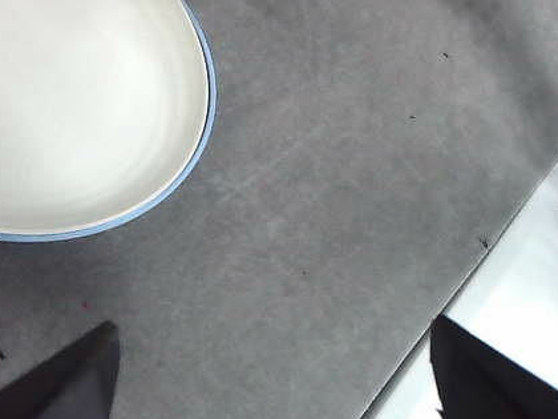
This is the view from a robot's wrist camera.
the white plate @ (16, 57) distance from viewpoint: 30 cm.
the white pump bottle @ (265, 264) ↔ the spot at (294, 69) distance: Not in the image.
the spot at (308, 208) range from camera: 38 cm.
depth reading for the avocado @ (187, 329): Avocado not found.
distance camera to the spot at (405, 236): 41 cm.
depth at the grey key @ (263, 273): Grey key not found.
